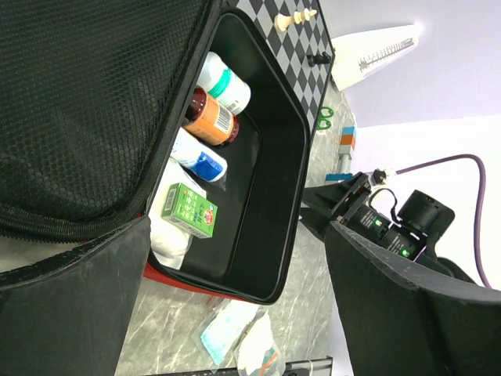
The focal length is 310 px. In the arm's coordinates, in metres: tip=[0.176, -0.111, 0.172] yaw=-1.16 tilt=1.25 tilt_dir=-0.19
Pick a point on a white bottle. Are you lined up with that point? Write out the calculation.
White bottle: pixel (218, 80)
Where the gripper would land if lowered straight down: (62, 212)
Offset right in the picture ≈ 0.129 m
Offset up in the picture ≈ 0.134 m
Picture right, in the arm's axes = (cos(yaw), sin(yaw)) = (cos(-1.16), sin(-1.16)) = (0.399, -0.917)
Picture up, in the arm's axes = (-sin(yaw), cos(yaw)) = (0.917, 0.399)
Move = offset right × picture right + offset up × picture up = 0.129 × (0.399, -0.917) + 0.134 × (0.917, 0.399) = (0.174, -0.065) m
New position = tip + move = (0.176, -0.111) + (0.174, -0.065) = (0.350, -0.176) m
Length of the move = √(0.174² + (-0.065)²) = 0.186 m
Lined up (within 0.02 m)? 0.186 ≥ 0.02, so no
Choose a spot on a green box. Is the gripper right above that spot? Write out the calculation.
Green box: pixel (190, 211)
Where the gripper would land if lowered straight down: (62, 212)
Offset right in the picture ≈ 0.099 m
Offset up in the picture ≈ -0.002 m
Picture right, in the arm's axes = (cos(yaw), sin(yaw)) = (cos(-1.16), sin(-1.16)) = (0.399, -0.917)
Picture up, in the arm's axes = (-sin(yaw), cos(yaw)) = (0.917, 0.399)
Move = offset right × picture right + offset up × picture up = 0.099 × (0.399, -0.917) + (-0.002) × (0.917, 0.399) = (0.038, -0.092) m
New position = tip + move = (0.176, -0.111) + (0.038, -0.092) = (0.214, -0.203) m
Length of the move = √(0.038² + (-0.092)²) = 0.100 m
Lined up (within 0.02 m)? 0.100 ≥ 0.02, so no
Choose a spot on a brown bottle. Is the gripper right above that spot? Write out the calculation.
Brown bottle: pixel (211, 123)
Where the gripper would land if lowered straight down: (62, 212)
Offset right in the picture ≈ 0.121 m
Offset up in the picture ≈ 0.087 m
Picture right, in the arm's axes = (cos(yaw), sin(yaw)) = (cos(-1.16), sin(-1.16)) = (0.399, -0.917)
Picture up, in the arm's axes = (-sin(yaw), cos(yaw)) = (0.917, 0.399)
Move = offset right × picture right + offset up × picture up = 0.121 × (0.399, -0.917) + 0.087 × (0.917, 0.399) = (0.128, -0.076) m
New position = tip + move = (0.176, -0.111) + (0.128, -0.076) = (0.304, -0.187) m
Length of the move = √(0.128² + (-0.076)²) = 0.149 m
Lined up (within 0.02 m)? 0.149 ≥ 0.02, so no
